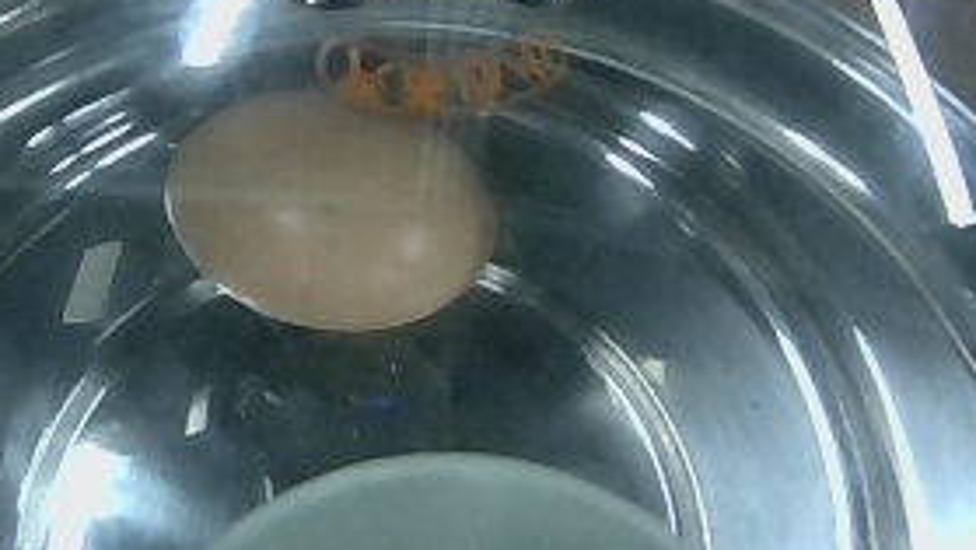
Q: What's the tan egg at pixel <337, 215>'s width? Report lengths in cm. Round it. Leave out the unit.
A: 6
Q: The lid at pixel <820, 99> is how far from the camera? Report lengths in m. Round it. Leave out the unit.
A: 0.24
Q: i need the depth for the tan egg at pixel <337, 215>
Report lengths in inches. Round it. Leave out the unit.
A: 11
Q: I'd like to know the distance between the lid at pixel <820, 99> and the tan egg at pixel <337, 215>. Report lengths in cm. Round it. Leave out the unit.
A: 8
